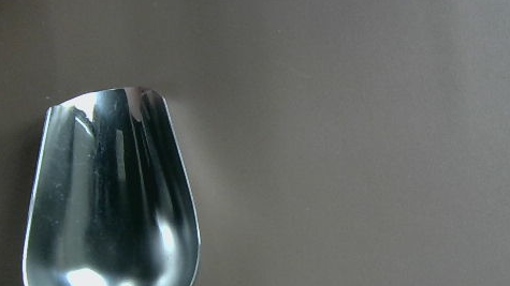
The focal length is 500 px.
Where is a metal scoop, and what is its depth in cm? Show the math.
Pixel: (113, 243)
Opposite edges: (27, 229), (199, 252)
Span in the image = √((199 - 27)² + (252 - 229)²) = 174 px
Real span ≈ 9.6 cm
Depth = focal length × real span / span in the image = 500 × 9.6 / 174 = 27.6 cm
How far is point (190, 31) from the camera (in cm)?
31.4
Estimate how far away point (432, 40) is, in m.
0.316
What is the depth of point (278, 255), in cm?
31.2
